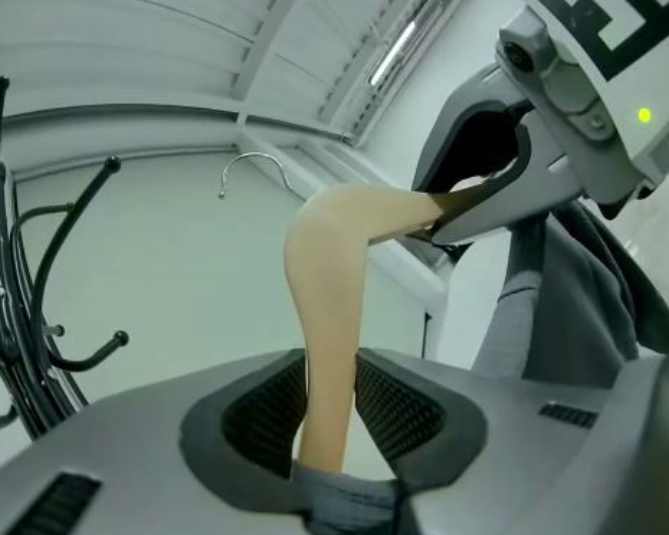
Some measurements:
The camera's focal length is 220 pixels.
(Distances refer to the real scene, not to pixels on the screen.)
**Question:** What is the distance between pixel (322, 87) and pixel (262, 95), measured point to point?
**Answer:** Around 1.10 metres.

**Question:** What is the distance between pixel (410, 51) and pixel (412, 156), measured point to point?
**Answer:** Around 2.10 metres.

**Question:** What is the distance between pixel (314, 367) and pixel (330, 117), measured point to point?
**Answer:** Around 3.57 metres.

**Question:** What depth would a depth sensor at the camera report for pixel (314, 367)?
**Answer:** Around 0.11 metres.

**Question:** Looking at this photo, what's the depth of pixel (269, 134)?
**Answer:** Around 1.90 metres.

